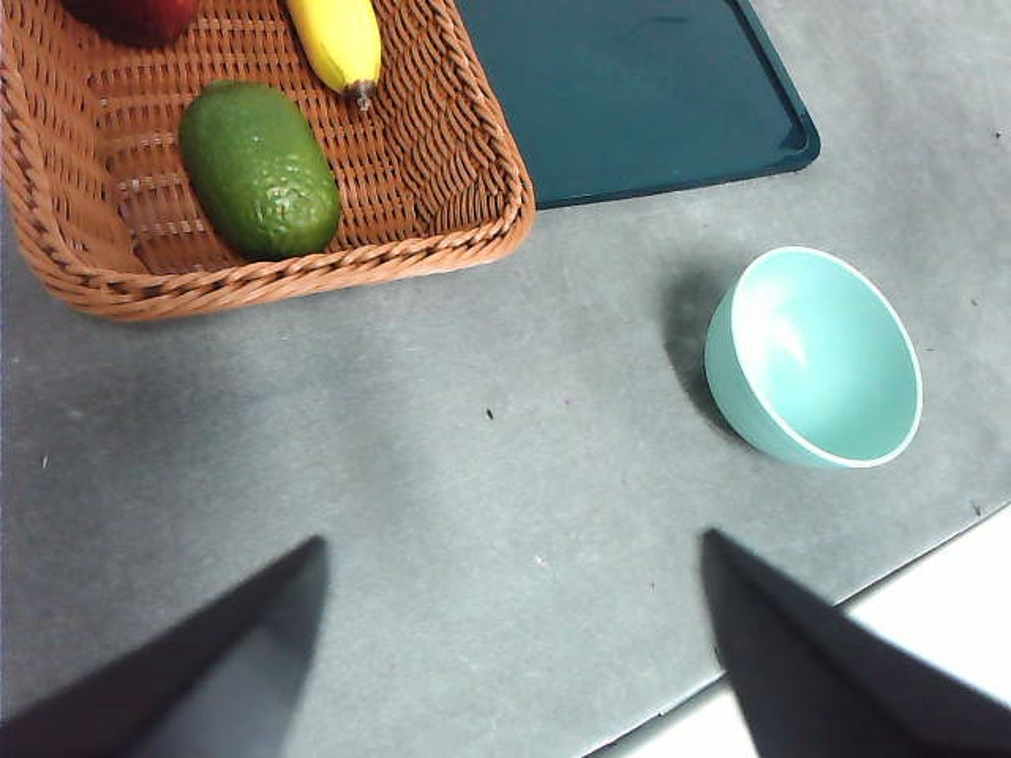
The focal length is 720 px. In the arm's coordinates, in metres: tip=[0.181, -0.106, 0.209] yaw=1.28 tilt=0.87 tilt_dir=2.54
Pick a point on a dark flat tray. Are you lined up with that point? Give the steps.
Dark flat tray: pixel (632, 87)
Spot straight below the gripper: (360, 655)
Gap right in the image ≈ 0.140 m
Gap up in the image ≈ 0.342 m
Image right, in the arm's axes = (cos(yaw), sin(yaw)) = (cos(1.28), sin(1.28)) = (0.287, 0.958)
Image up, in the arm's axes = (-sin(yaw), cos(yaw)) = (-0.958, 0.287)
Move = gap right * image right + gap up * image up = 0.140 * (0.287, 0.958) + 0.342 * (-0.958, 0.287) = (-0.287, 0.232) m
New position = tip + move = (0.181, -0.106) + (-0.287, 0.232) = (-0.106, 0.126) m
Distance to move = sqrt((-0.287)^2 + 0.232^2) = 0.369 m
Lined up (within 0.02 m)? 0.369 >= 0.02, so no
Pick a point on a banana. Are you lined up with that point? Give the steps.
Banana: pixel (340, 38)
Spot straight below the gripper: (360, 655)
Gap right in the image ≈ -0.041 m
Gap up in the image ≈ 0.259 m
Image right, in the arm's axes = (cos(yaw), sin(yaw)) = (cos(1.28), sin(1.28)) = (0.287, 0.958)
Image up, in the arm's axes = (-sin(yaw), cos(yaw)) = (-0.958, 0.287)
Move = gap right * image right + gap up * image up = -0.041 * (0.287, 0.958) + 0.259 * (-0.958, 0.287) = (-0.260, 0.035) m
New position = tip + move = (0.181, -0.106) + (-0.260, 0.035) = (-0.079, -0.071) m
Distance to move = sqrt((-0.260)^2 + 0.035^2) = 0.262 m
Lined up (within 0.02 m)? 0.262 >= 0.02, so no
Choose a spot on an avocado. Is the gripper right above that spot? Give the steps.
Avocado: pixel (261, 168)
Spot straight below the gripper: (360, 655)
Gap right in the image ≈ -0.063 m
Gap up in the image ≈ 0.167 m
Image right, in the arm's axes = (cos(yaw), sin(yaw)) = (cos(1.28), sin(1.28)) = (0.287, 0.958)
Image up, in the arm's axes = (-sin(yaw), cos(yaw)) = (-0.958, 0.287)
Move = gap right * image right + gap up * image up = -0.063 * (0.287, 0.958) + 0.167 * (-0.958, 0.287) = (-0.178, -0.012) m
New position = tip + move = (0.181, -0.106) + (-0.178, -0.012) = (0.003, -0.118) m
Distance to move = sqrt((-0.178)^2 + (-0.012)^2) = 0.178 m
Lined up (within 0.02 m)? 0.178 >= 0.02, so no
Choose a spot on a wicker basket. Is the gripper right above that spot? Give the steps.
Wicker basket: pixel (460, 237)
Spot straight below the gripper: (360, 655)
Gap right in the image ≈ 0.018 m
Gap up in the image ≈ 0.158 m
Image right, in the arm's axes = (cos(yaw), sin(yaw)) = (cos(1.28), sin(1.28)) = (0.287, 0.958)
Image up, in the arm's axes = (-sin(yaw), cos(yaw)) = (-0.958, 0.287)
Move = gap right * image right + gap up * image up = 0.018 * (0.287, 0.958) + 0.158 * (-0.958, 0.287) = (-0.146, 0.063) m
New position = tip + move = (0.181, -0.106) + (-0.146, 0.063) = (0.035, -0.043) m
Distance to move = sqrt((-0.146)^2 + 0.063^2) = 0.159 m
Lined up (within 0.02 m)? 0.159 >= 0.02, so no
